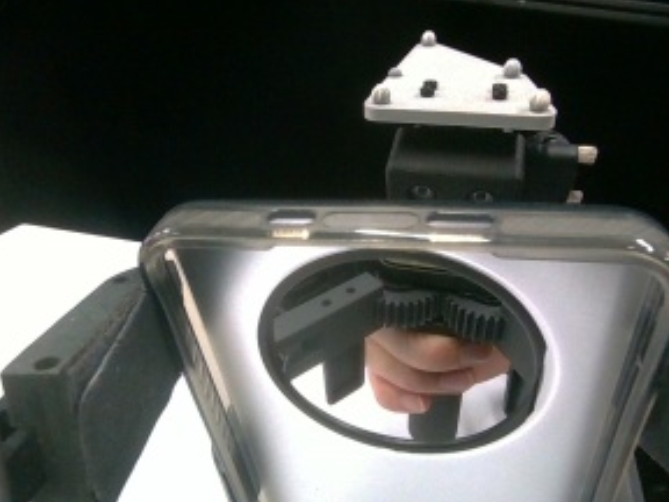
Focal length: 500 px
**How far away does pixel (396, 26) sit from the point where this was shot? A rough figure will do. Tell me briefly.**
The camera is separated from pixel (396, 26) by 109 cm.

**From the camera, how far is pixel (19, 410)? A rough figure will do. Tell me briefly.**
Relative to the camera, pixel (19, 410) sits at a depth of 6 cm.

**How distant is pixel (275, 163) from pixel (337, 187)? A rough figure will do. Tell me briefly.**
Pixel (337, 187) and pixel (275, 163) sit about 16 cm from each other.

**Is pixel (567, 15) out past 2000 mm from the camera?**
Nope.

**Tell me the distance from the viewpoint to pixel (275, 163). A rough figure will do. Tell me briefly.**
In this image, the depth of pixel (275, 163) is roughly 123 cm.

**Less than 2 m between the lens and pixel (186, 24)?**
Yep.

